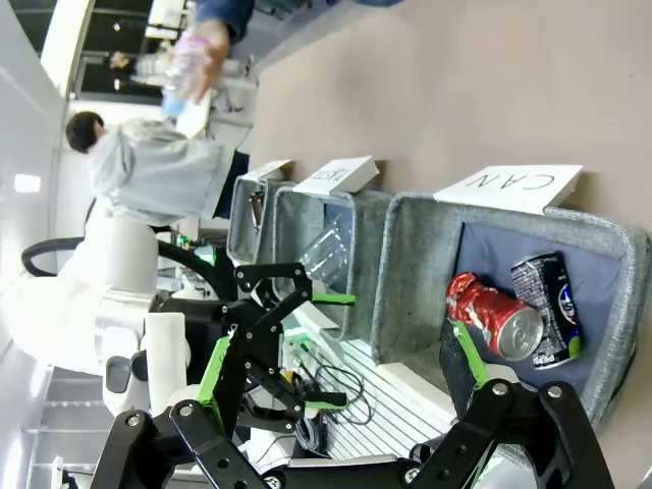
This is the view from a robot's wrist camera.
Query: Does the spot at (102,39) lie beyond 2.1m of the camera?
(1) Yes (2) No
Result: 1
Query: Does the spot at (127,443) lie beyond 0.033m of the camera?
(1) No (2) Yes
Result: 2
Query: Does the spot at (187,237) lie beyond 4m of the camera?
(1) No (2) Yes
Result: 1
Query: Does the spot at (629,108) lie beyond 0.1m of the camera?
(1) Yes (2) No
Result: 1
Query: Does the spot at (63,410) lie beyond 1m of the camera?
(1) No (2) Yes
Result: 2
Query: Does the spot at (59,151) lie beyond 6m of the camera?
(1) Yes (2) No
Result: 2
